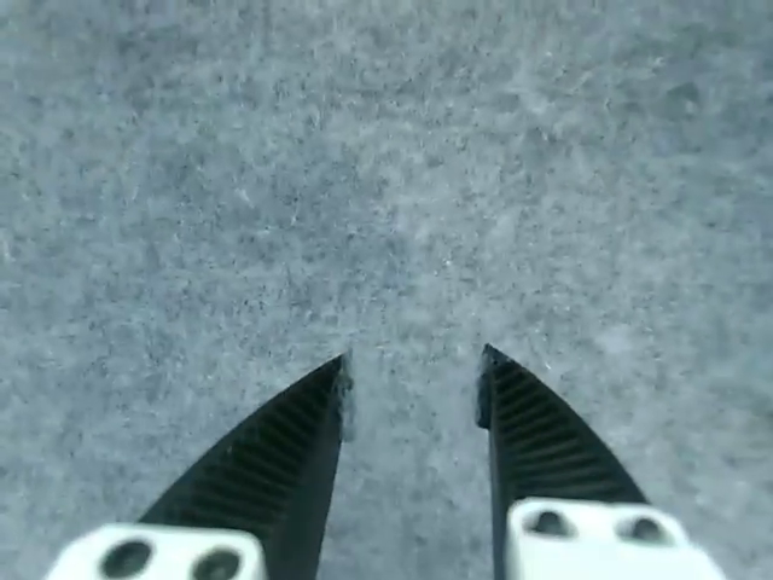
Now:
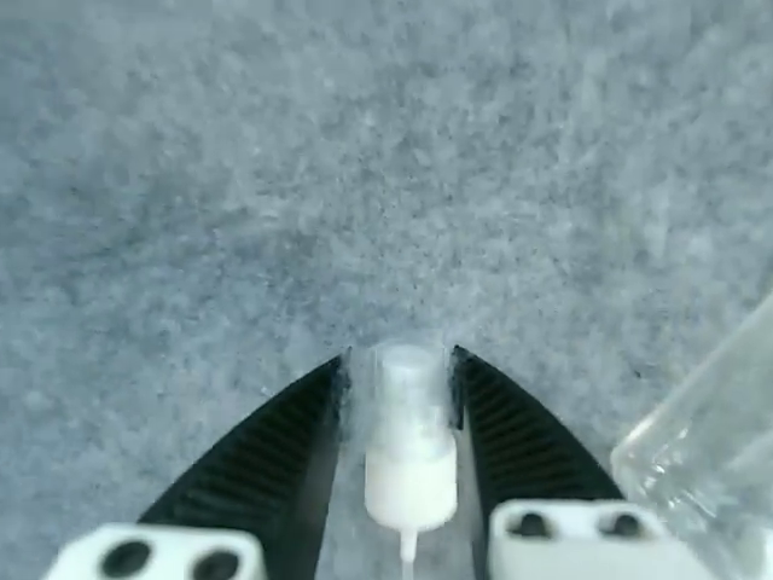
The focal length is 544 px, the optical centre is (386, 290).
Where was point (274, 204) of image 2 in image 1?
[542, 101]
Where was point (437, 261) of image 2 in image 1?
[663, 199]
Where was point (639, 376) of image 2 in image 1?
out of view
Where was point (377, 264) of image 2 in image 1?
[607, 183]
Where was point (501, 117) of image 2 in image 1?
[772, 96]
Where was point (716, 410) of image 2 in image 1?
out of view
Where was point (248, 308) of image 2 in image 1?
[471, 185]
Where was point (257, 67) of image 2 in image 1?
out of view
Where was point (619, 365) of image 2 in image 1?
out of view
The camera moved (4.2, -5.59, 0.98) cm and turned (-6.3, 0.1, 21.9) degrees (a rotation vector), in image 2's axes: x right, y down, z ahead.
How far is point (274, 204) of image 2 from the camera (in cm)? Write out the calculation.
Same point in image 1: (542, 101)
Lens distortion: small
Without the rotation = (542, 101) rotated by (6.3, -0.1, -21.9) degrees = (451, -15)
Disparity in y = -15 - 204 = -219 px
Pixels from centre = -15 - 290 = -305 px
Depth = (focal length · move down - pixels from centre · move ahead) / disparity = (544 · (-5.59) - (-305) · 0.98) / (-219) = (-3040.96 - (-298.9)) / (-219) = -2742.06 / (-219) = 12.5 cm
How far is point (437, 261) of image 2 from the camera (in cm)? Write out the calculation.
Same point in image 1: (663, 199)
Lens distortion: small
Without the rotation = (663, 199) rotated by (6.3, -0.1, -21.9) degrees = (604, 36)
Disparity in y = 36 - 261 = -225 px
Pixels from centre = 36 - 290 = -254 px
Depth = (focal length · move down - pixels from centre · move ahead) / disparity = (544 · (-5.59) - (-254) · 0.98) / (-225) = (-3040.96 - (-248.92)) / (-225) = -2792.04 / (-225) = 12.4 cm
